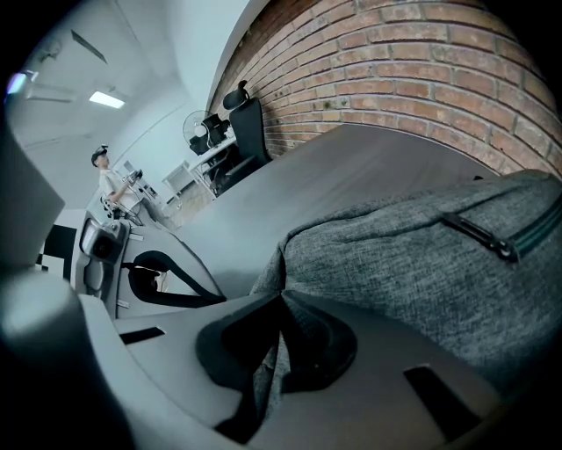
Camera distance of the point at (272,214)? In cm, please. Roughly 24.8 cm from the viewpoint.
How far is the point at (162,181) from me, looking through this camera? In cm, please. Its depth is about 282.9 cm.
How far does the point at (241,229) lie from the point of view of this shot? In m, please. It's 0.255 m away.
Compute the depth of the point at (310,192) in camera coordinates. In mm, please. Its depth is about 250 mm.
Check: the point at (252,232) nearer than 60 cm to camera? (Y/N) Y
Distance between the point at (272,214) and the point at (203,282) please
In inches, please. Approximately 6.7 in.
